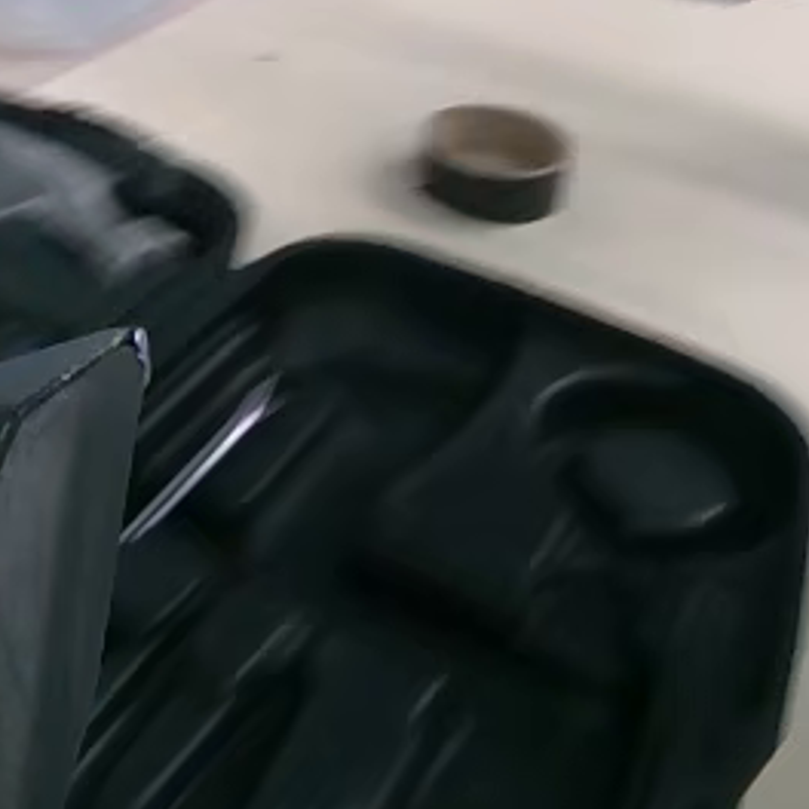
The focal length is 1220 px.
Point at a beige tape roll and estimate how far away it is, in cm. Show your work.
Position in the image: (497, 160)
Edges: (423, 140), (559, 186)
Apparent span = sqrt((559 - 423)**2 + (186 - 140)**2) = 144 px
True span ~ 4.6 cm
Depth = focal length * true span / apparent span = 1220 * 4.6 / 144 = 39.0 cm
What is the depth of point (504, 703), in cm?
21.3
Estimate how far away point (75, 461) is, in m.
0.084
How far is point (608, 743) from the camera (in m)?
0.209
